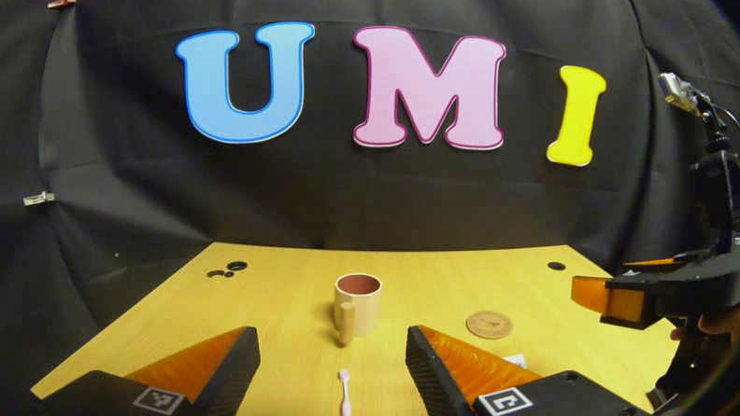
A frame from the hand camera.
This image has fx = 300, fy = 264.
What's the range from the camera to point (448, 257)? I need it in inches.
30.5 inches.
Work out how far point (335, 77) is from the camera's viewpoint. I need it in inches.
23.0 inches.
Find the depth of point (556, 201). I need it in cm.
74.9 centimeters.
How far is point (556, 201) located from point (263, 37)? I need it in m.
0.896 meters.
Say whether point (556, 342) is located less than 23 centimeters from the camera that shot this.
No.
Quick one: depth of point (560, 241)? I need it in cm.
80.7 centimeters.
